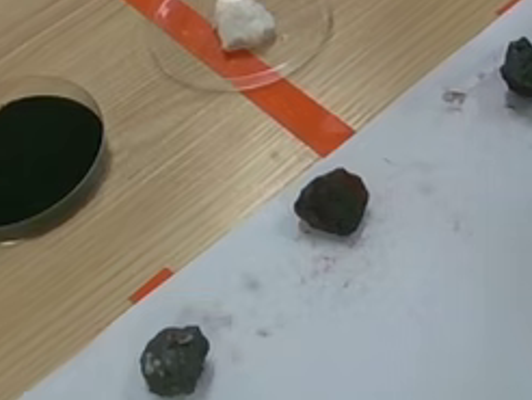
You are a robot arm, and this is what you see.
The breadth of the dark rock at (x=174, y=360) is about 2 cm.
